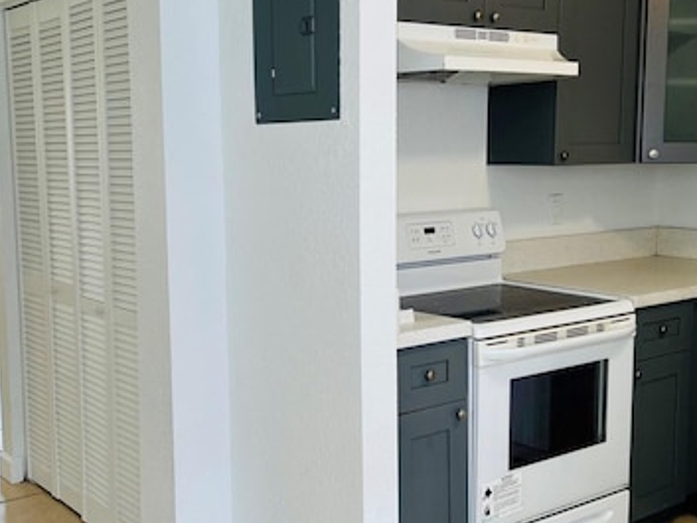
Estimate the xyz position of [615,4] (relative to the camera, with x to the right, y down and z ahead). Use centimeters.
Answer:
(100, -97, 348)

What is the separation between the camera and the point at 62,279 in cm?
336

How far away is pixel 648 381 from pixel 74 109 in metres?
2.23

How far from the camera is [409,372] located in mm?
2518

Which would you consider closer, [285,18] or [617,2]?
[285,18]

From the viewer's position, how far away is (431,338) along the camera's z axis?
255 centimetres

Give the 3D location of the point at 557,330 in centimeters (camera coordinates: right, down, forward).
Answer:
(63, 21, 280)

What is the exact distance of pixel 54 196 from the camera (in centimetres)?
335

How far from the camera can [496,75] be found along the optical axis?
3.11m

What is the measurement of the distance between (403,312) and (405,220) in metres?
0.61

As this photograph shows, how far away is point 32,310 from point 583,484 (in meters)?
2.21

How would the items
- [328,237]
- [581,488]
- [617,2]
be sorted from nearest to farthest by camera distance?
[328,237]
[581,488]
[617,2]

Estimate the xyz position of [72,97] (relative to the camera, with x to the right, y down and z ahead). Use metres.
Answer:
(-0.98, -0.58, 3.13)

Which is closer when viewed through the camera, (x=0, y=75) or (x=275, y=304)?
(x=275, y=304)

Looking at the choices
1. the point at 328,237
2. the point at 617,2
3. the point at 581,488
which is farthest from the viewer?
the point at 617,2

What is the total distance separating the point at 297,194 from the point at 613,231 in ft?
6.78

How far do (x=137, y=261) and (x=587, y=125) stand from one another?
5.86 feet

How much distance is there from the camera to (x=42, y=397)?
3.61 metres

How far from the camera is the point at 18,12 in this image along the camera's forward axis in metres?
3.44

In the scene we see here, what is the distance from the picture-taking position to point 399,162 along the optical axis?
10.8ft

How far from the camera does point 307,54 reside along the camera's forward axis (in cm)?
238

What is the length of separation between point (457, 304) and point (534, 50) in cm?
89

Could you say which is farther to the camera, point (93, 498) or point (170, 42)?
point (93, 498)
